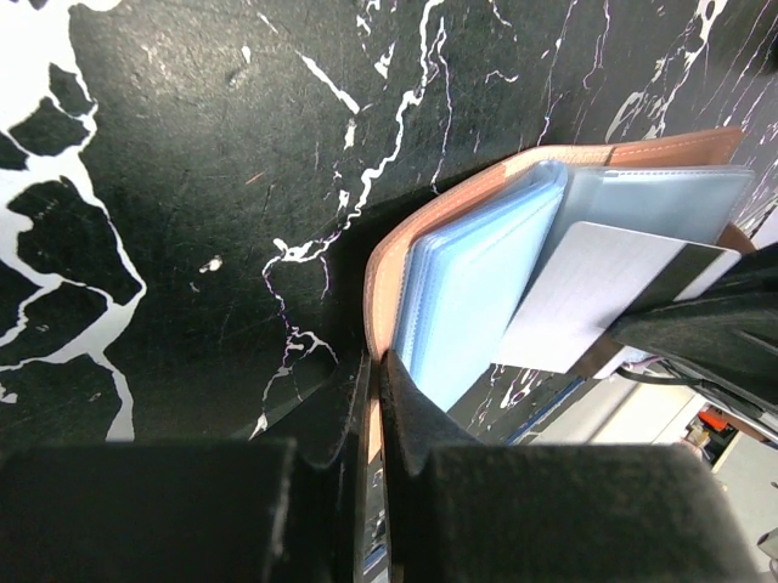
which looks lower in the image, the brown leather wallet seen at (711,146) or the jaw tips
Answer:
the jaw tips
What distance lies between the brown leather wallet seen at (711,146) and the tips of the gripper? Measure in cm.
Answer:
~14.0 cm
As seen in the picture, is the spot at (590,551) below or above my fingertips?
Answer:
below
